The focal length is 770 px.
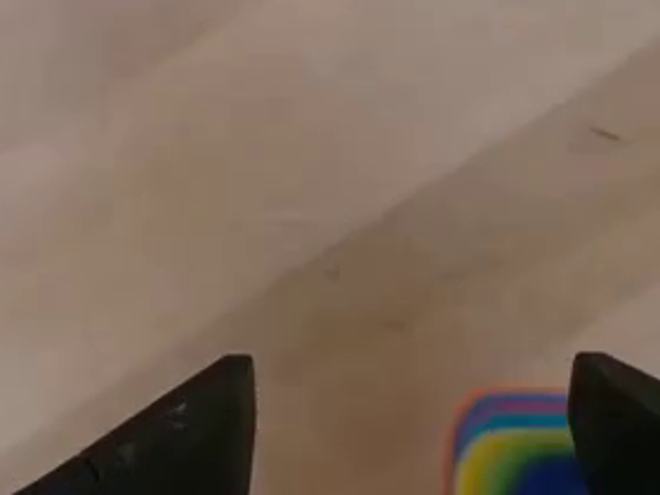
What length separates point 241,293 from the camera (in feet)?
0.496

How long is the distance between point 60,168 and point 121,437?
7.7 centimetres

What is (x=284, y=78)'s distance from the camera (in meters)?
0.144

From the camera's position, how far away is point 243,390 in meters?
0.091

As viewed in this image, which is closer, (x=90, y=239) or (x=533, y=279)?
(x=90, y=239)

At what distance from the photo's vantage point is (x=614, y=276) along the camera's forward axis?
0.550 feet

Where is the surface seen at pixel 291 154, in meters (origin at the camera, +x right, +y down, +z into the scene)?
(-0.007, -0.018, 0.147)

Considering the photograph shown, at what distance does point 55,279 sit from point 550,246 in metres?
0.101

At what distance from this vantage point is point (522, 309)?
0.540 feet

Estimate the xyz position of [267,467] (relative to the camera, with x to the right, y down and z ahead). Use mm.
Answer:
(-13, 46, 160)

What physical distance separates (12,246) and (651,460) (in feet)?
0.370

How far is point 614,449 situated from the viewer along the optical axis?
0.292ft

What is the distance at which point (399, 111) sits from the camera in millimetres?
150

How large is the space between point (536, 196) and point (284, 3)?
0.065 metres

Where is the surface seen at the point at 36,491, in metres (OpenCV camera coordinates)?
(-0.025, 0.021, 0.065)

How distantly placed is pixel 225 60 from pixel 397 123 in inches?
1.39

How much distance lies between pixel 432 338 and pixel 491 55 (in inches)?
2.33

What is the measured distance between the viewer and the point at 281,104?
14.5 cm

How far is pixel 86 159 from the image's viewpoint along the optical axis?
140 mm
